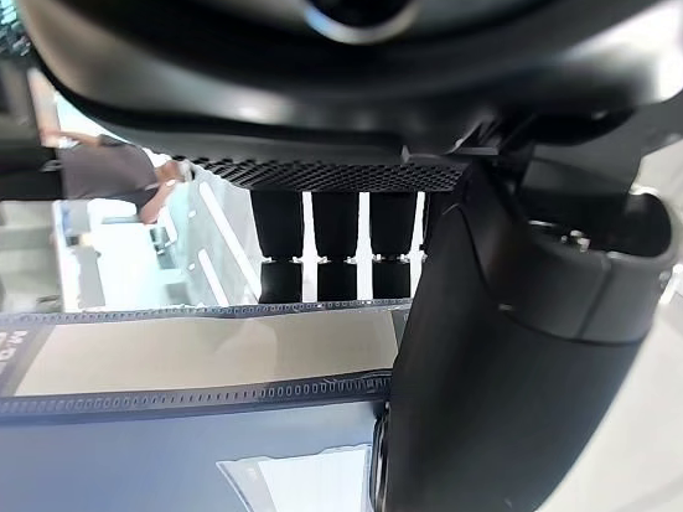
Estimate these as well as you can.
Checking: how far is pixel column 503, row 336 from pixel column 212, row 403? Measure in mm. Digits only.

75

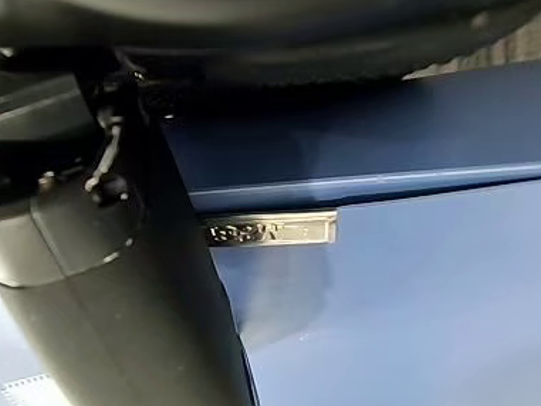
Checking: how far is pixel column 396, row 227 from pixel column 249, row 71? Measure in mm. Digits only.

60

